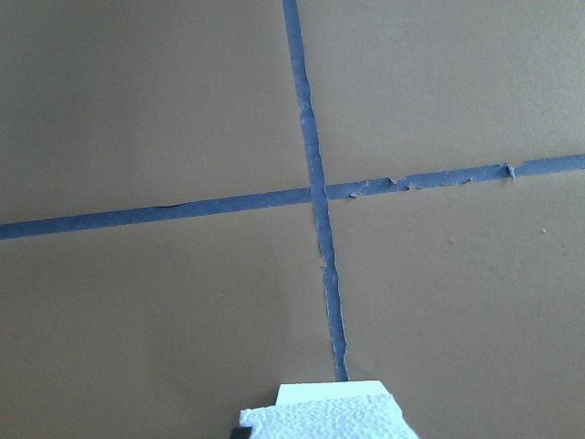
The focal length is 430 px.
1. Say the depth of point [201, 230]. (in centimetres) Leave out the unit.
27.5
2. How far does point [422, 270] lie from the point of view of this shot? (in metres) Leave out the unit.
0.272
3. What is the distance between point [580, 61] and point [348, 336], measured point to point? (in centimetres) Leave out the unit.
25.0
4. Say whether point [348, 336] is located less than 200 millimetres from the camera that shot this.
nope
